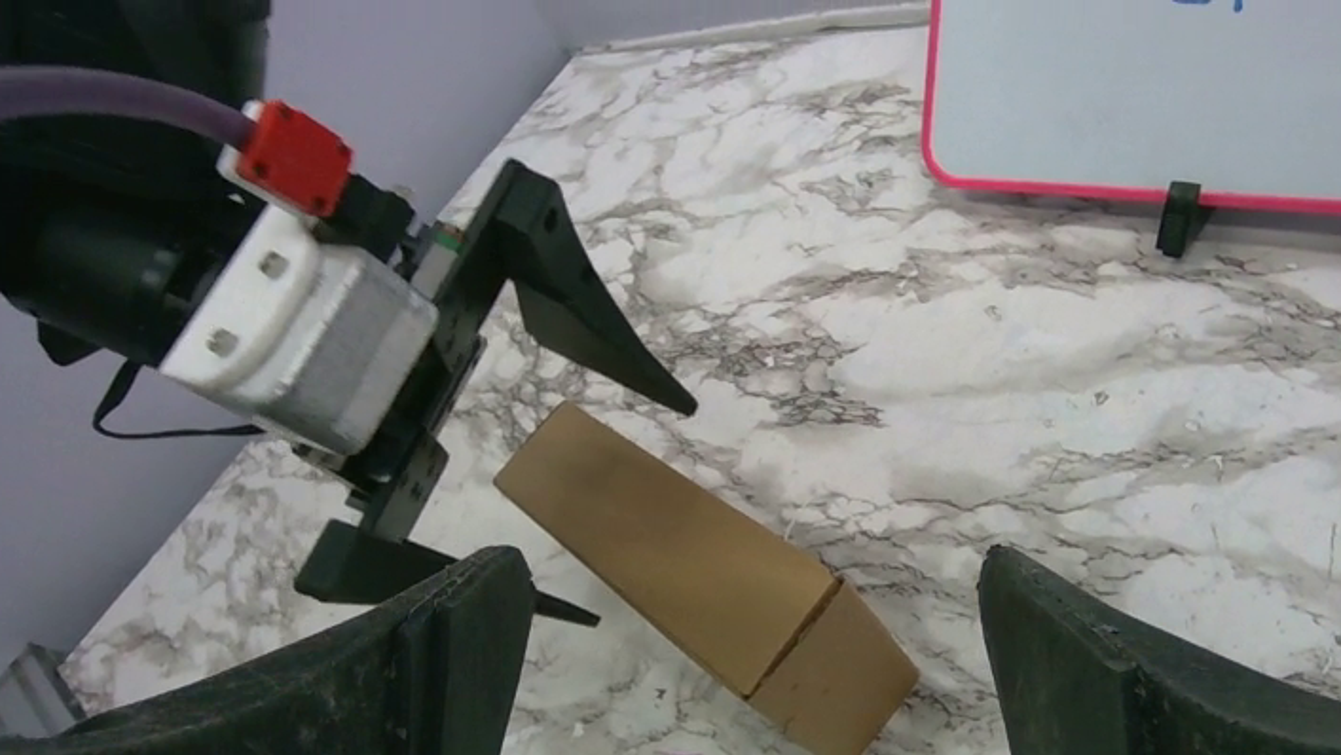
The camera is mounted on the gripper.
[request] How long is the plain brown cardboard box at (733, 592) in reality in inches?
[reply] Approximately 7.7 inches.
[request] What's the grasp width for the plain brown cardboard box at (733, 592) in inches?
[reply] Roughly 1.9 inches.
[request] The plain brown cardboard box at (733, 592) from the whiteboard at (1326, 105), distance in inches?
[reply] Around 12.3 inches.
[request] Out of the whiteboard at (1326, 105) and the plain brown cardboard box at (733, 592), which one is the farther away?
[reply] the whiteboard
